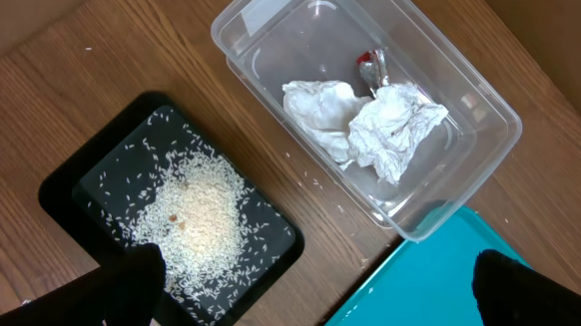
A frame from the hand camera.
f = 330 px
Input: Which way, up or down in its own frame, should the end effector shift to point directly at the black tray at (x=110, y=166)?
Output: To aim directly at the black tray at (x=110, y=166), the end effector must shift, in its own frame, down.
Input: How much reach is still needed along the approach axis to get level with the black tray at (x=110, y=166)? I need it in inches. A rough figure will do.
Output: Moving straight along its axis, the tool tip reaches the level of the black tray at (x=110, y=166) after 11 inches.
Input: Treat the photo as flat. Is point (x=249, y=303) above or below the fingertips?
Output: In the photo, point (x=249, y=303) is below the fingertips.
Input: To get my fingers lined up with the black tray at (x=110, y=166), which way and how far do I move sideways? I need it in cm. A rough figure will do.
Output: The side-to-side move that centers the gripper on the black tray at (x=110, y=166) is 26 centimetres left.
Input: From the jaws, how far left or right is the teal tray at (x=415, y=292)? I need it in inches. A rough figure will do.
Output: For the fingers to line up with the teal tray at (x=415, y=292), the hand should shift 5 inches right.
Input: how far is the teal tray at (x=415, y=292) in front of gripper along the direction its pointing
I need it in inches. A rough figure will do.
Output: Counting only the direction the gripper points, the teal tray at (x=415, y=292) is ahead of the jaw tips by 9 inches.
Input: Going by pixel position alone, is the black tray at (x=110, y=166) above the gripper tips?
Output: Yes.
